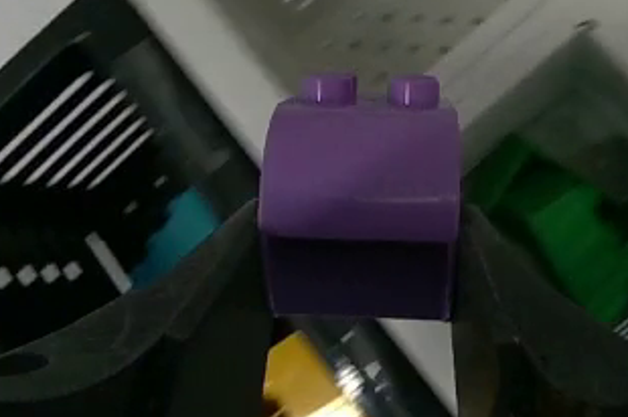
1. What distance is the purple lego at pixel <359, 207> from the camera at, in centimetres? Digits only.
12.6
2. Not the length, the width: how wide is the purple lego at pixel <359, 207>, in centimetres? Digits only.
3.2
